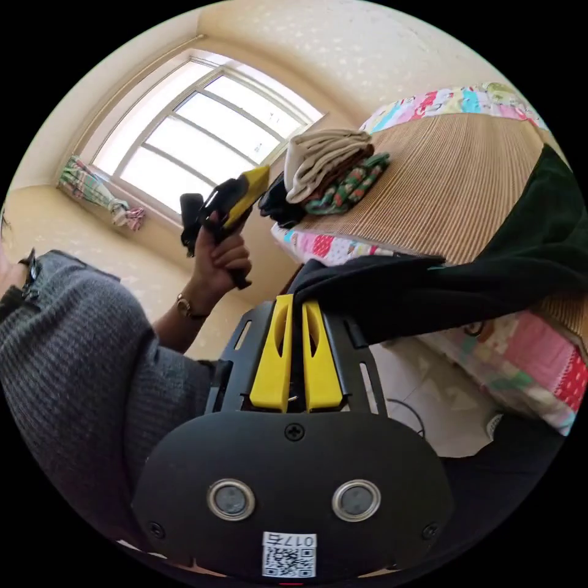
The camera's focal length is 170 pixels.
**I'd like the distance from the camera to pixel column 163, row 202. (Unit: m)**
Roughly 1.119 m.

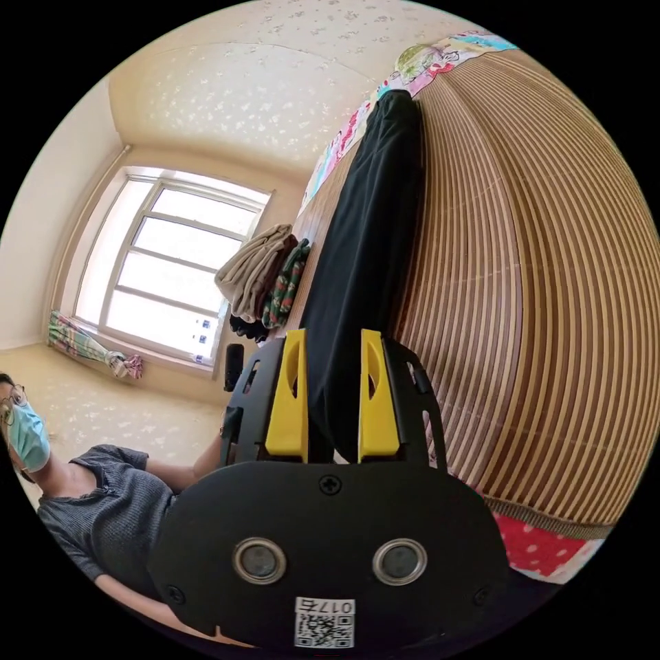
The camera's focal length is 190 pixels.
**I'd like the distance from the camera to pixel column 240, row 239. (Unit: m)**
Roughly 1.539 m.

